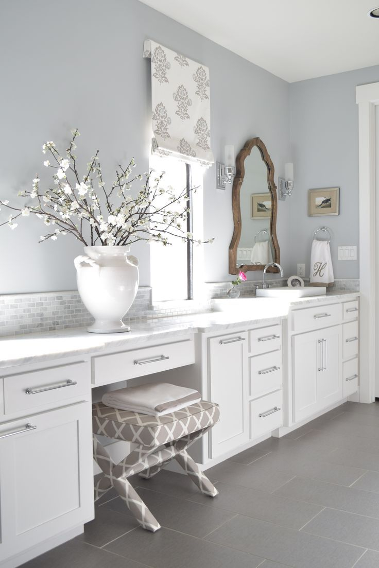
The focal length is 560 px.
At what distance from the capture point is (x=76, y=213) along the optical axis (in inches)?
101

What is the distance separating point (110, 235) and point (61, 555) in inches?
51.9

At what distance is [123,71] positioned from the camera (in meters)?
3.06

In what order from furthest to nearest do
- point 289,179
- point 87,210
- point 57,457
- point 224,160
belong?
point 289,179 → point 224,160 → point 87,210 → point 57,457

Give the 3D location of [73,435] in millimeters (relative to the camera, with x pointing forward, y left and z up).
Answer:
(2076, 432, -566)

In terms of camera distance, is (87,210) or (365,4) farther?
(365,4)

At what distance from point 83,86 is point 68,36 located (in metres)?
0.24

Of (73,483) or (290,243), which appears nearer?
(73,483)

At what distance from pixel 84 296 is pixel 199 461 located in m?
1.01

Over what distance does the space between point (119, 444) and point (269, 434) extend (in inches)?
39.6

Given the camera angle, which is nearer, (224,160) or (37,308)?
(37,308)

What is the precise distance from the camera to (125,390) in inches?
97.5

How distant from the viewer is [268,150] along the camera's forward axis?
445 cm

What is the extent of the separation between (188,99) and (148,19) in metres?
0.51

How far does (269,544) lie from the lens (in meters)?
2.15

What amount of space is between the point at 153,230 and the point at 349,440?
5.75ft

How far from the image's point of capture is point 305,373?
361 centimetres

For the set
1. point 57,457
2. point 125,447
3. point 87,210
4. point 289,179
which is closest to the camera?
point 57,457

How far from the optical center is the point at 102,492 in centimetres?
240

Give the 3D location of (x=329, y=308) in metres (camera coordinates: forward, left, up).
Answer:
(3.91, -0.98, -0.17)

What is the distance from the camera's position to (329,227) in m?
4.60

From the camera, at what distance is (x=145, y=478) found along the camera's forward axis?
282cm

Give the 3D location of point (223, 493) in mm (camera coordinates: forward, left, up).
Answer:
(2617, -161, -987)
